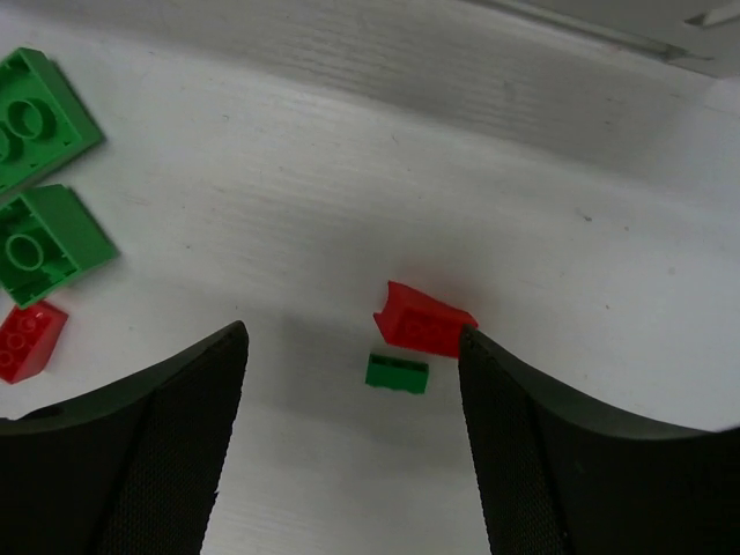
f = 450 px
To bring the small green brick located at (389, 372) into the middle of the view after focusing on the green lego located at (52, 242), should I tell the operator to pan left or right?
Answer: right
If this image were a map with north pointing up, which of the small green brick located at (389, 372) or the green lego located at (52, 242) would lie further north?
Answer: the green lego
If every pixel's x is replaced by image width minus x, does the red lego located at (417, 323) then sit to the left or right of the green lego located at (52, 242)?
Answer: left
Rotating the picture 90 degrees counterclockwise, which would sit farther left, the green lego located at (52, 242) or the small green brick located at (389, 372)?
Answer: the green lego
